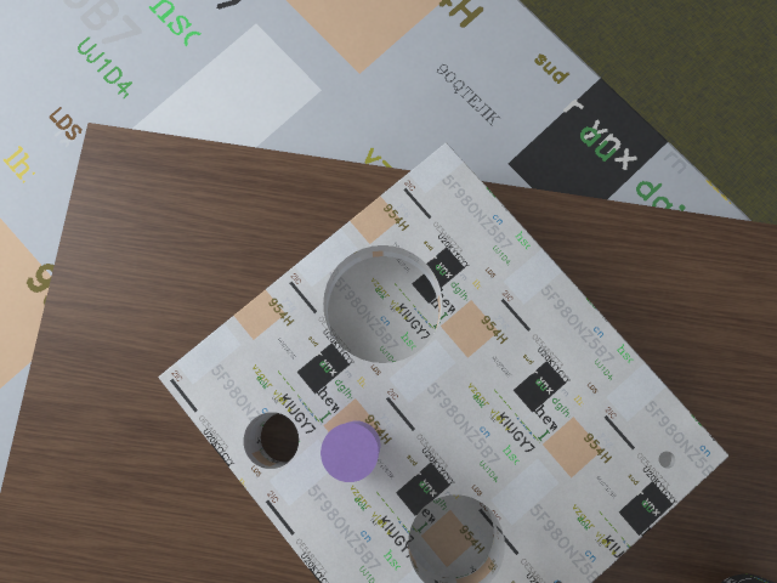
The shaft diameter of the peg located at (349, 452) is 20 millimetres.
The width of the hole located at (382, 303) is 51 millimetres.
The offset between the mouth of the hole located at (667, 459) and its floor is 4 millimetres.
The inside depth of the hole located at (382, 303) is 23 millimetres.
